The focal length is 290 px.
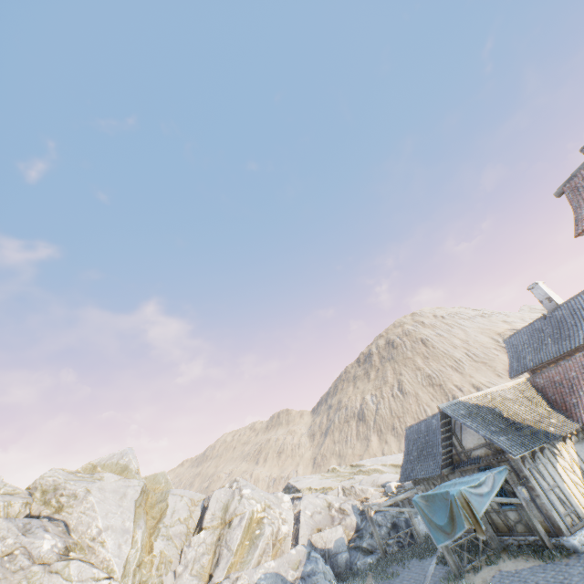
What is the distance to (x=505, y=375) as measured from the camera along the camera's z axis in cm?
6750

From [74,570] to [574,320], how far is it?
3402cm

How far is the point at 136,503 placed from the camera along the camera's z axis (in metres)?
21.7

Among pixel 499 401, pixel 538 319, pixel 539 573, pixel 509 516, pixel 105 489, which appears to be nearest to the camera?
pixel 539 573

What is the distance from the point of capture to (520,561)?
39.7 ft

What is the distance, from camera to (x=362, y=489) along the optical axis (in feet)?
87.4

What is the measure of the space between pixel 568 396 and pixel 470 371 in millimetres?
66576

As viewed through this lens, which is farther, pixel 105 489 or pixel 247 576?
pixel 105 489

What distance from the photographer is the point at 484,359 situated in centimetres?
7594

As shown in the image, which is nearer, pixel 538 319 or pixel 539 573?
pixel 539 573

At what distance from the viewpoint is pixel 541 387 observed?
1773 centimetres

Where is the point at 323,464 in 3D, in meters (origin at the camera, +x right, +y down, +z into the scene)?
(8.42, 46.02, 78.12)

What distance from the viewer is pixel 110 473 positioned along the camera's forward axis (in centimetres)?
2248

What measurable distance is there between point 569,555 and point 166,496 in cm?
2531

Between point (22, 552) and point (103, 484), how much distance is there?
573 centimetres

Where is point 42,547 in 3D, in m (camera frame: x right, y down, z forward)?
(-13.82, 14.13, 16.17)

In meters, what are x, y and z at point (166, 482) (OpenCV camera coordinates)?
(-12.55, 19.03, 29.20)

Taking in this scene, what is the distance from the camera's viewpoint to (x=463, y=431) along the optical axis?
52.0ft

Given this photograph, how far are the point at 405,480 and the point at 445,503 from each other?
818 cm

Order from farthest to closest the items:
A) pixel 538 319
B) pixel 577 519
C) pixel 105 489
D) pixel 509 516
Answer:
pixel 538 319 > pixel 105 489 > pixel 509 516 > pixel 577 519

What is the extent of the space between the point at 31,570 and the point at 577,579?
2403 cm

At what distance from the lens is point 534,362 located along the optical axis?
21.2 m

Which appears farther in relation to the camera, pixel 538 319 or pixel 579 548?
pixel 538 319
